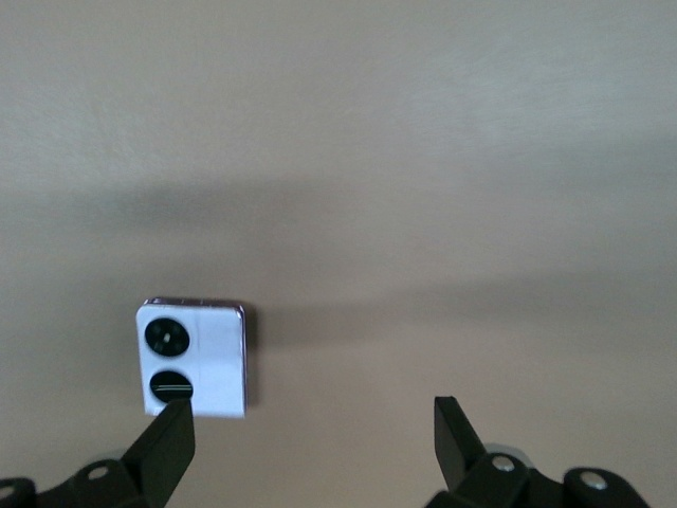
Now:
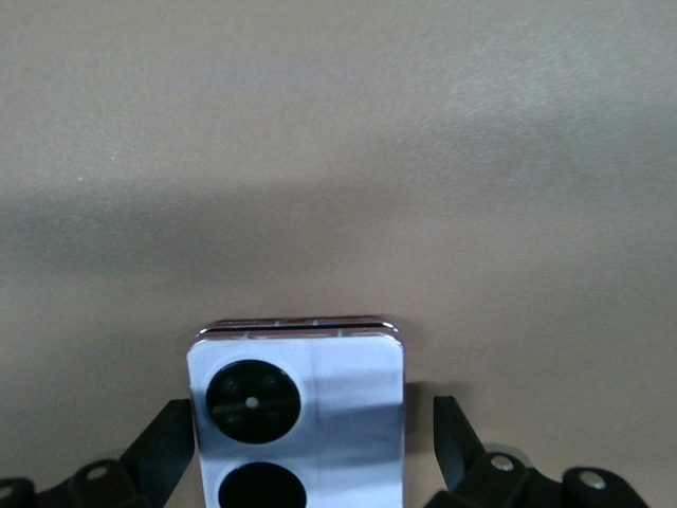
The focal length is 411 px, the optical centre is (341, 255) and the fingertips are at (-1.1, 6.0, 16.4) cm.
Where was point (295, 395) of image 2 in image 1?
[187, 335]
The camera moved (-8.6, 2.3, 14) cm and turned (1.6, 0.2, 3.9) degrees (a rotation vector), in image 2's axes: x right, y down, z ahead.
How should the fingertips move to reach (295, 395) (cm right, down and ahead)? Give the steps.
In image 1: (187, 335)
Lens distortion: small
Corrected for the turn = (187, 335) rotated by (-1.6, -0.2, -3.9) degrees = (191, 358)
Disparity in x = 191 − 295 = -104 px
Pixels from centre = 191 − 341 = -150 px
Depth = (focal length × move right − pixels from centre × move ahead) / disparity = (411 × (-8.6) − (-150) × 14) / (-104) = (-3534.6 − (-2100)) / (-104) = -1434.6 / (-104) = 13.8 cm
Right of the camera = (x − centre x) × depth / focal length = (295 − 341) × 13.8 / 411 = -1.5 cm
Down from the camera = (y − centre y) × depth / focal length = (395 − 255) × 13.8 / 411 = 4.7 cm
Offset = (right, down, depth) − fingertips = (-1.5, 4.7, 13.8) − (-1.1, 6.0, 16.4) = (-0.4, -1.3, -2.6) cm
Is that point where the fingertips would close? maybe
